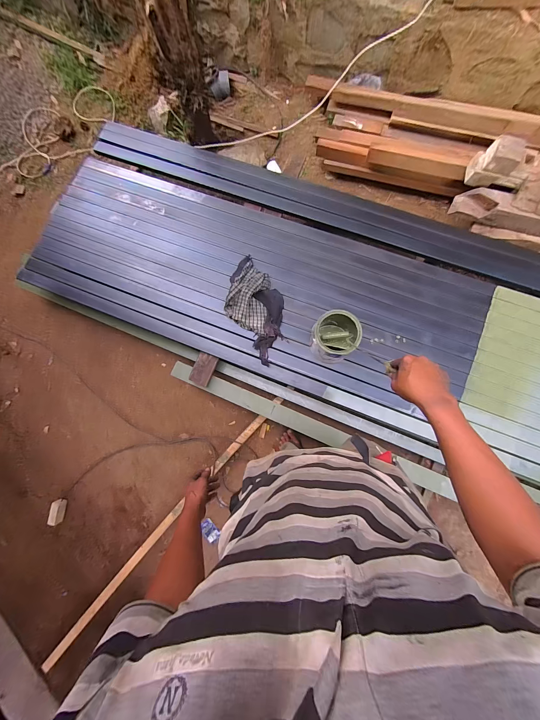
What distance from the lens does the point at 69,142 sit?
182.5 cm

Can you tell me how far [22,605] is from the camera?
1312 mm

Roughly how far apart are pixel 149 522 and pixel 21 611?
0.720m

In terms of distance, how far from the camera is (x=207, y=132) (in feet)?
5.084

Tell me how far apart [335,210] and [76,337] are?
5.249 ft

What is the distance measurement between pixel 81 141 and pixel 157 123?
567 millimetres

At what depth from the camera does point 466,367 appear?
1109mm

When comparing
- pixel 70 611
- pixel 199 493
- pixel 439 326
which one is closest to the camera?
pixel 199 493

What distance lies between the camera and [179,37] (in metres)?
1.189

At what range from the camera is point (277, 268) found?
123.2cm

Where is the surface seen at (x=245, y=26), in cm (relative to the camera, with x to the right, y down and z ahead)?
(-13.8, -191.7, 155.6)

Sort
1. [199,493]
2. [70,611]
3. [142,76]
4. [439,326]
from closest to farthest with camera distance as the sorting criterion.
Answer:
[199,493] → [439,326] → [70,611] → [142,76]

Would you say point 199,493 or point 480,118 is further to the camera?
point 480,118

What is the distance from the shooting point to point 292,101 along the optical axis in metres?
1.655

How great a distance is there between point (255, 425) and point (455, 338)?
96.5cm

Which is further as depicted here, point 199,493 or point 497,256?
point 497,256

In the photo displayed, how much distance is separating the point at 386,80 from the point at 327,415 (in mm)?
1861

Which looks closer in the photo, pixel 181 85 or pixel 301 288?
pixel 301 288

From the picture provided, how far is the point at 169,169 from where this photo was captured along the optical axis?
5.233 feet

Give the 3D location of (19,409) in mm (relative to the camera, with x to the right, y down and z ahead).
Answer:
(-1360, 267, 1470)

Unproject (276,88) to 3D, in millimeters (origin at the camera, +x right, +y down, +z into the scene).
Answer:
(41, -1701, 1697)

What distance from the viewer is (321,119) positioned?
1587mm

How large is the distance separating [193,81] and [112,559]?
7.862 ft
